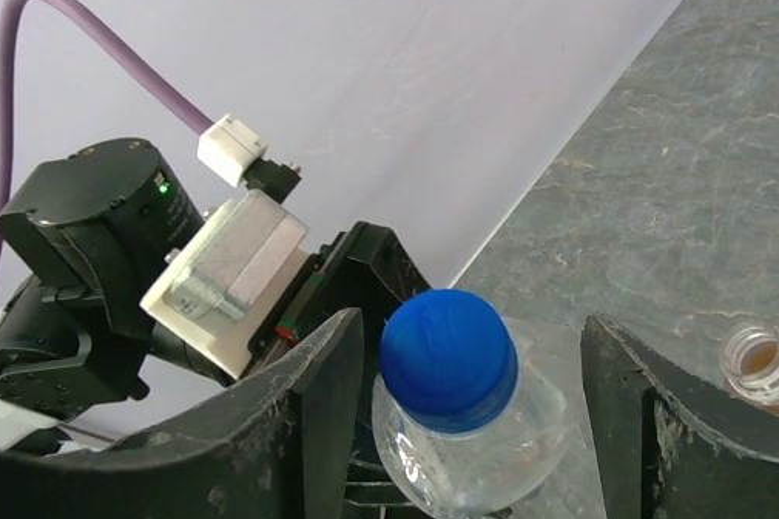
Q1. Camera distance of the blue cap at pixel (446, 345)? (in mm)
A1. 130

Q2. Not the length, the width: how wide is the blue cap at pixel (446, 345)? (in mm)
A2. 28

